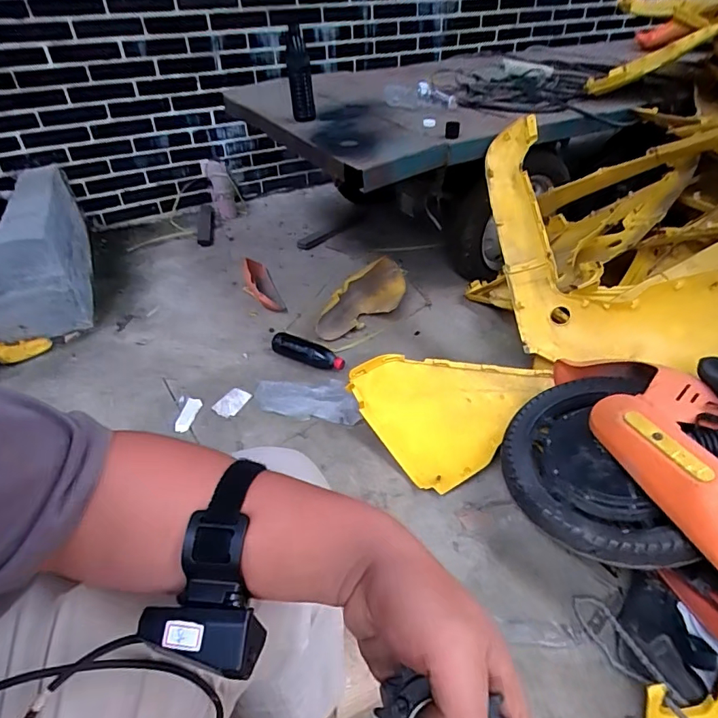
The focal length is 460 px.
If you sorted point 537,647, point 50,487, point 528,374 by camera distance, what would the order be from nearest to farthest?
1. point 50,487
2. point 537,647
3. point 528,374

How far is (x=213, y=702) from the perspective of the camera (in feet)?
1.093

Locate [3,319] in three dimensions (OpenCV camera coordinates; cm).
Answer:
(-101.6, -11.2, 133.0)

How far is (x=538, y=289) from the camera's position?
1087 millimetres

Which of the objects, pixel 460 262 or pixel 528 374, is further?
pixel 460 262

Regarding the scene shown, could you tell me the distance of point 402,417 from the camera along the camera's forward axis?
1.061 metres

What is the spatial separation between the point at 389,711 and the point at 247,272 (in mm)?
1432

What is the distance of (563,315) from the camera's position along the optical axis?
1.084 metres

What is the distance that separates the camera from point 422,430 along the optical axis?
1.043 m

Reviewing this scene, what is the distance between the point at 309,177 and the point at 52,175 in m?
1.031

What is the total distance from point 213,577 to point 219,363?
3.575 ft

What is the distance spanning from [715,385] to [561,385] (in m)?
0.257

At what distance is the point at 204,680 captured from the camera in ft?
1.074

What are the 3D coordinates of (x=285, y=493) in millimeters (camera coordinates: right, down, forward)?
(-48, 88, 303)

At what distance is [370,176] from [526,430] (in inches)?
25.44

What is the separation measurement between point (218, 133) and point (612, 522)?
1827mm

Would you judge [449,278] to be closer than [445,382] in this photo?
No

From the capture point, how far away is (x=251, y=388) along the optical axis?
1.233 meters

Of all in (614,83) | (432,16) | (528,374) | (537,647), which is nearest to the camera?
(537,647)

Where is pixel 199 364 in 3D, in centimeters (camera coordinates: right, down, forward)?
(-45.6, 1.7, 133.1)

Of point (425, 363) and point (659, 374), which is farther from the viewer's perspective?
point (425, 363)

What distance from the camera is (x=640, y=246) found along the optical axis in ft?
4.205

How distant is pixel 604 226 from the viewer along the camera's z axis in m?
1.376
